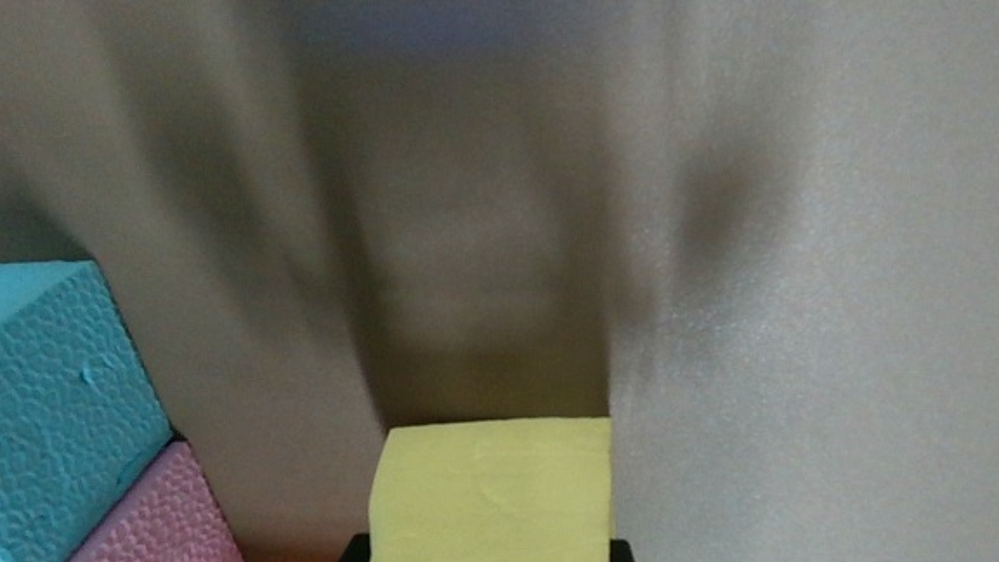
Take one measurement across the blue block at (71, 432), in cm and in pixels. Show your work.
Physical size ≈ 7.3 cm
Endpoints: (71, 262), (71, 554)
Size in the image = 554 − 262 = 292 px
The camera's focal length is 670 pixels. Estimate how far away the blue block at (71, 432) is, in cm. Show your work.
Distance from the camera = focal length × physical size / size in the image = 670 × 7.3 / 292 = 16.8 cm
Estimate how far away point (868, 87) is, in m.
0.13
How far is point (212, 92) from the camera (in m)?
0.14
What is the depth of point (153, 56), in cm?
14.3
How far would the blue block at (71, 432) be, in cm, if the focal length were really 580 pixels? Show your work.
Distance from the camera = focal length × physical size / size in the image = 580 × 7.3 / 292 = 14.5 cm
